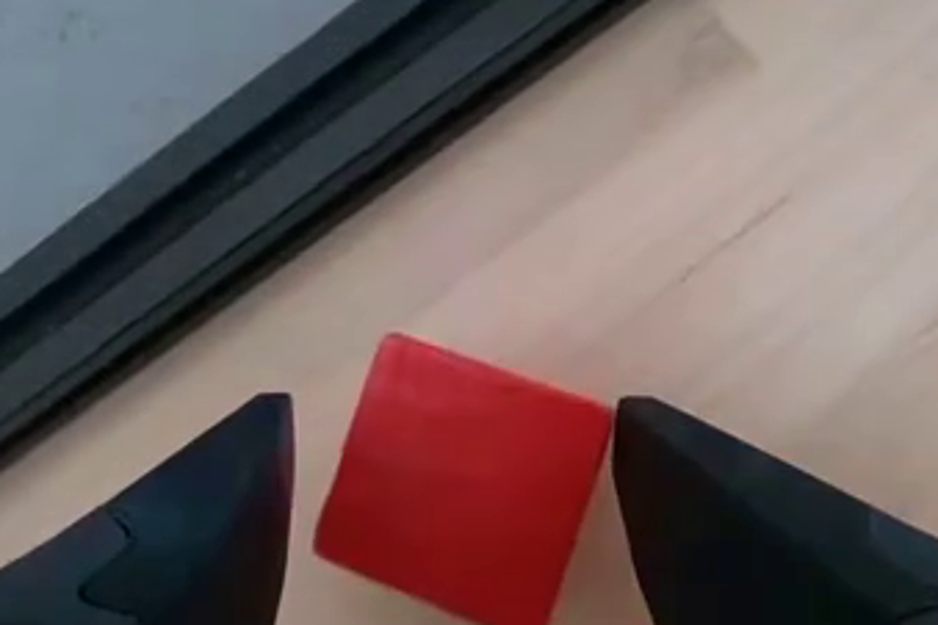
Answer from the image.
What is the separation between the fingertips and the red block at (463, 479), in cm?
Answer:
0.6
